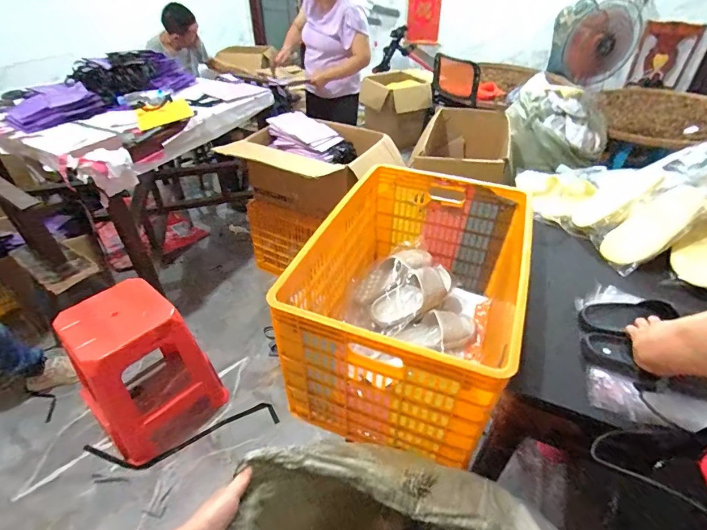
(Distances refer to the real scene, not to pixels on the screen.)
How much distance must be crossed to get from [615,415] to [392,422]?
0.400 metres

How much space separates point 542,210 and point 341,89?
1.376 meters

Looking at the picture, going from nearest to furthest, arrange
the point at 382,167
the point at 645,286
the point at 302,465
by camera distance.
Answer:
the point at 302,465, the point at 645,286, the point at 382,167

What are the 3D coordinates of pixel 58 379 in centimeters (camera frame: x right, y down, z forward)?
(-109.5, 42.4, 145.4)

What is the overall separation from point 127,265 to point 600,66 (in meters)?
2.814

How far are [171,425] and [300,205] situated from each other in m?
1.016

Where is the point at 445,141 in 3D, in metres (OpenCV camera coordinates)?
(0.527, -0.705, 2.241)

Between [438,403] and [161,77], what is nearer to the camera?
[438,403]

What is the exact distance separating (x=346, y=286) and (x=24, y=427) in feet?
4.016

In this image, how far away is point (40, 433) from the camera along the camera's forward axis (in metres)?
1.340

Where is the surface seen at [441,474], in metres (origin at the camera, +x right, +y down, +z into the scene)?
(0.145, 0.346, 0.648)

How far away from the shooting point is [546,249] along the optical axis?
1.008 m

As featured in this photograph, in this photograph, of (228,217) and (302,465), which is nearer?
(302,465)

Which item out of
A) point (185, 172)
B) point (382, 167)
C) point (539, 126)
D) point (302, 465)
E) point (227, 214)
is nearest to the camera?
point (302, 465)

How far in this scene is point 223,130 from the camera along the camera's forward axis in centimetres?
162.4

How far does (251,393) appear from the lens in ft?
4.809

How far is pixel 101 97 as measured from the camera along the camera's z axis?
148.6 centimetres

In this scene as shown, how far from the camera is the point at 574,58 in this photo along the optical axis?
2.288m

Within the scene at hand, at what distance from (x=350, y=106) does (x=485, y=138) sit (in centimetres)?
78.3

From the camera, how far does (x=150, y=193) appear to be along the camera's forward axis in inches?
73.47

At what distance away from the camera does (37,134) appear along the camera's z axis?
137.5 centimetres

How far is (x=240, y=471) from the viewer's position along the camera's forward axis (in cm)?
49.8

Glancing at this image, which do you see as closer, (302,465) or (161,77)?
(302,465)
